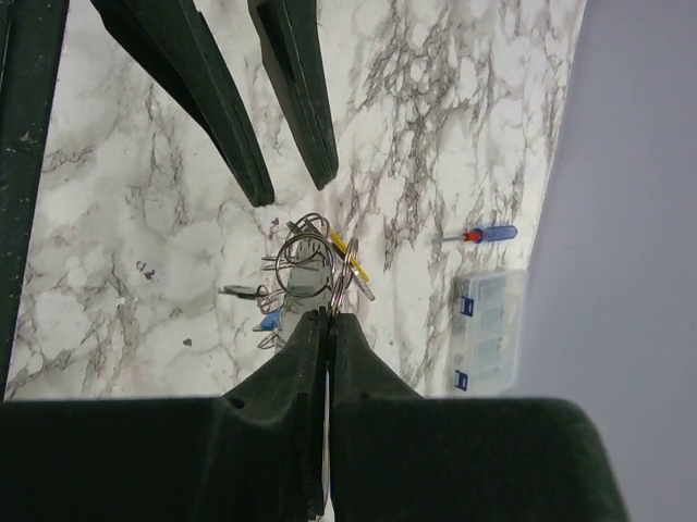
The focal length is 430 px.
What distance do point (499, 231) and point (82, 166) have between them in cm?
55.5

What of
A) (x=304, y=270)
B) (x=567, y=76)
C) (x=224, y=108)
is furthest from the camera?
(x=567, y=76)

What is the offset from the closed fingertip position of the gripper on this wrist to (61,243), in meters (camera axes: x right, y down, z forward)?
(-0.235, -0.037, 0.201)

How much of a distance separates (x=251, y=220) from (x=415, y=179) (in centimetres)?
23.5

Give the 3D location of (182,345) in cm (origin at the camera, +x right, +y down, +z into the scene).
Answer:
(-16.9, 8.1, 42.3)

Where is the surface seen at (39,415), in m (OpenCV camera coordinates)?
(-0.024, 0.012, 0.032)

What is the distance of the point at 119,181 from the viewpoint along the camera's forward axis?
0.367 metres

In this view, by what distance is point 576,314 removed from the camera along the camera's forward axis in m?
0.689

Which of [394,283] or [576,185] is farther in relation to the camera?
[576,185]

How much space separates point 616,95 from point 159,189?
705mm

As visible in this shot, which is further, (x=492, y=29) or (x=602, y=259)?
(x=602, y=259)

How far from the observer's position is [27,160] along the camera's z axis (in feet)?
1.099

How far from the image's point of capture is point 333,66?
468mm

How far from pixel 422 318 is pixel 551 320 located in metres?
0.259

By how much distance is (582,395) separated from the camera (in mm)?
664

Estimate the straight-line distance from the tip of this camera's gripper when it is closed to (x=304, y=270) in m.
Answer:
0.023

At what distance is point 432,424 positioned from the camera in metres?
0.031

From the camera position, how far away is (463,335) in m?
0.651

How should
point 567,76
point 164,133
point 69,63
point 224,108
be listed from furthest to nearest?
point 567,76, point 164,133, point 69,63, point 224,108

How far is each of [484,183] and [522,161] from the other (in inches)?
3.97

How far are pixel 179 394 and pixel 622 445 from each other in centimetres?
60.8

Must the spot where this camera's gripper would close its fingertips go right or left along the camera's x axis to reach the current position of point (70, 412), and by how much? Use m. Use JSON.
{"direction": "left", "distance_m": 0.016}

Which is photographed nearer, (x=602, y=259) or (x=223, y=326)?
(x=223, y=326)

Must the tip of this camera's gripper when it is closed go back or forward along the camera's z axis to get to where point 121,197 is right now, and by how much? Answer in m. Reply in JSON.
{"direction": "forward", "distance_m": 0.221}

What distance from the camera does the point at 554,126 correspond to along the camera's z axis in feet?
2.408

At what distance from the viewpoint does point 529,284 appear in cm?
76.1

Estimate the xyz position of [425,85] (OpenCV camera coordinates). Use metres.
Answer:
(0.094, -0.231, 0.548)
